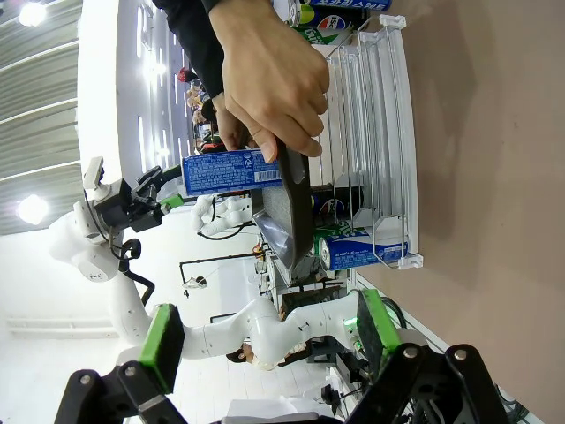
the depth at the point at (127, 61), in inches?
173.2in
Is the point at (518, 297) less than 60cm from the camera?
yes
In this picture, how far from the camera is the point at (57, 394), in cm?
294.9cm
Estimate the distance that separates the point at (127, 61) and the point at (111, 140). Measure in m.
1.499m
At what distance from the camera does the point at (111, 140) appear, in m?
4.140m
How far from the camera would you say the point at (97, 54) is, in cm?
385.1cm
